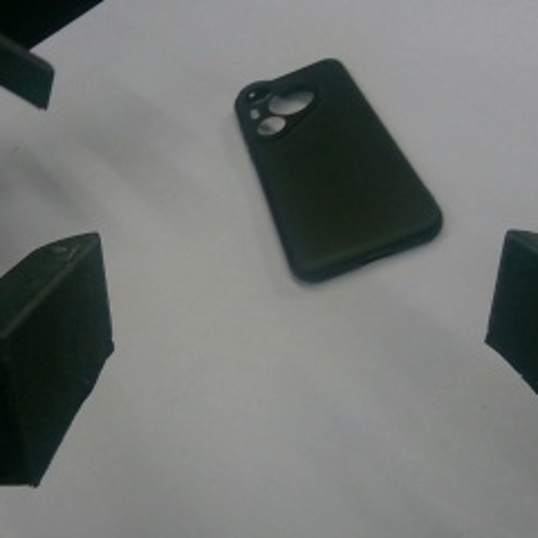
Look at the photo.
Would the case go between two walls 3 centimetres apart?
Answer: No.
